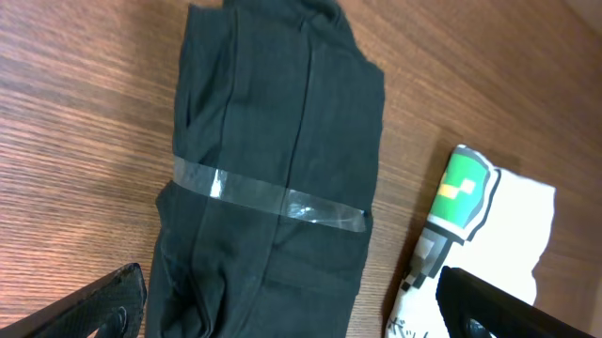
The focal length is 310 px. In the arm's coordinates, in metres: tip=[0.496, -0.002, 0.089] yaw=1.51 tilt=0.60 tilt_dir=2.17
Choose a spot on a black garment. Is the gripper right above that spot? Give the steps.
Black garment: pixel (256, 277)
Spot straight below the gripper: (251, 241)
Gap right in the image ≈ 0.001 m
Gap up in the image ≈ -0.016 m
Image right, in the arm's axes = (cos(yaw), sin(yaw)) = (cos(1.51), sin(1.51)) = (0.061, 0.998)
Image up, in the arm's axes = (-sin(yaw), cos(yaw)) = (-0.998, 0.061)
Move = gap right × image right + gap up × image up = 0.001 × (0.061, 0.998) + (-0.016) × (-0.998, 0.061) = (0.016, 0.000) m
Target = tip + move = (0.496, -0.002) + (0.016, 0.000) = (0.512, -0.002) m
Distance to move = √(0.016² + 0.000²) = 0.016 m
Lined up (within 0.02 m)? 0.016 < 0.02, so yes
